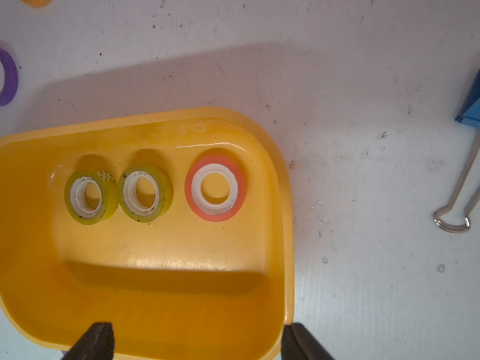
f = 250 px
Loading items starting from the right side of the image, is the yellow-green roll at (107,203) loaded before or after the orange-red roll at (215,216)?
after
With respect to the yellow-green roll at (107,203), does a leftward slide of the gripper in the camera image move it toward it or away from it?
toward it
